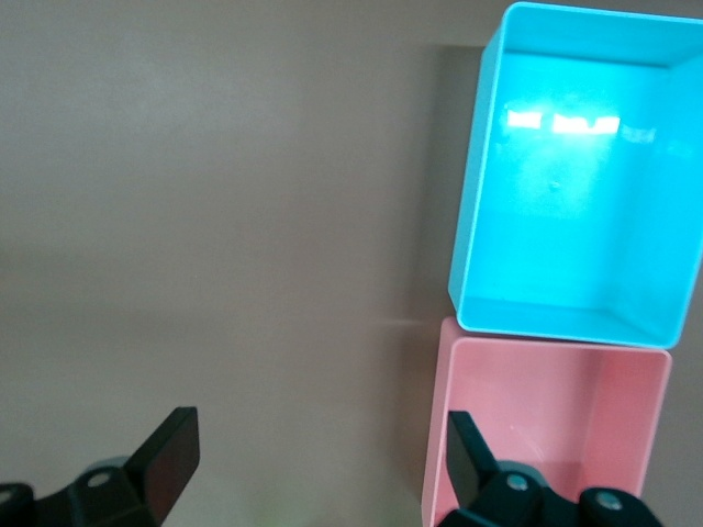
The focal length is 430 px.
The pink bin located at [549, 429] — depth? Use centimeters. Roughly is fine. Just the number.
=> 59
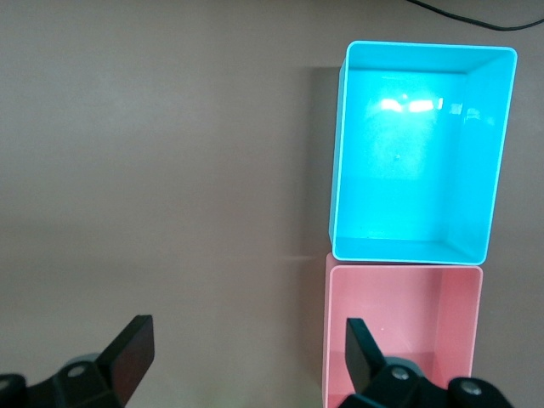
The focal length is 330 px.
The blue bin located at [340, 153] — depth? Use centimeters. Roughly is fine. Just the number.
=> 49
